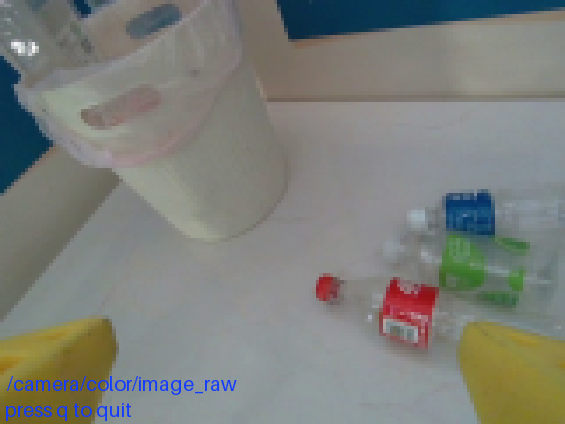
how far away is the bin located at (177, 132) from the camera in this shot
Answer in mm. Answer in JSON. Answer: {"estimate_mm": 383}
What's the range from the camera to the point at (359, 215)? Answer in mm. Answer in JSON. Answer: {"estimate_mm": 493}
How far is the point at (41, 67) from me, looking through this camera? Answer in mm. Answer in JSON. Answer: {"estimate_mm": 443}
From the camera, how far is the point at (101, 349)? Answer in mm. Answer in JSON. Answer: {"estimate_mm": 89}
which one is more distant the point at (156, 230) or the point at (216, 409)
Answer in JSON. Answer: {"estimate": "point at (156, 230)"}
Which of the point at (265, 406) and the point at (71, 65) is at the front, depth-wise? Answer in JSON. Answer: {"estimate": "point at (265, 406)"}
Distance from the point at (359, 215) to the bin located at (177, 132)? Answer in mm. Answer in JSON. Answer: {"estimate_mm": 268}
